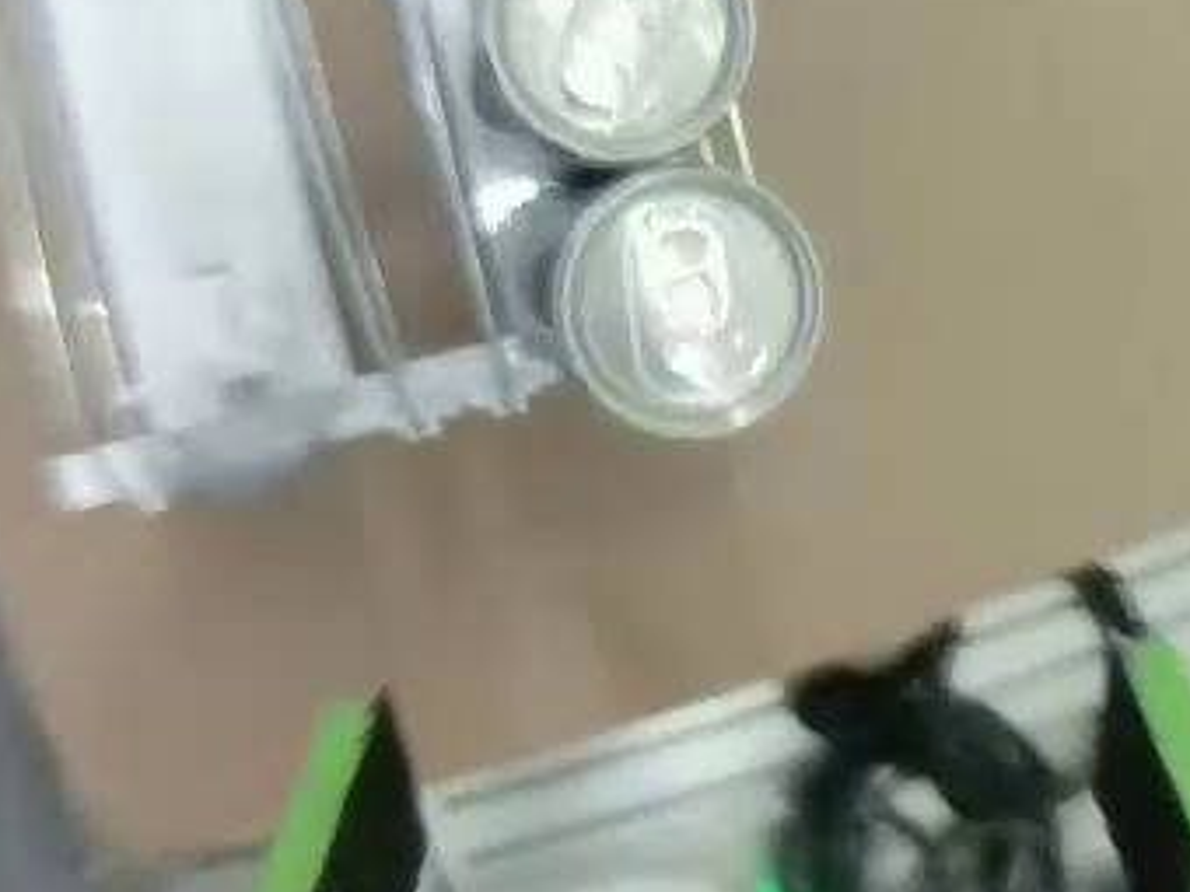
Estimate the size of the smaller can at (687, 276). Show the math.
True size ≈ 5.4 cm
Opposite edges: (687, 169), (687, 435)
Apparent size = 435 - 169 = 266 px
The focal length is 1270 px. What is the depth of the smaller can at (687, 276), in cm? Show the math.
Depth = focal length · true size / apparent size = 1270 · 5.4 / 266 = 25.8 cm
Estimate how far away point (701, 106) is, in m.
0.254
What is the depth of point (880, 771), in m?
0.558
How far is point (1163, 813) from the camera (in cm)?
11.1
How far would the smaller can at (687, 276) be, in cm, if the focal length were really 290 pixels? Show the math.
Depth = focal length · true size / apparent size = 290 · 5.4 / 266 = 5.9 cm
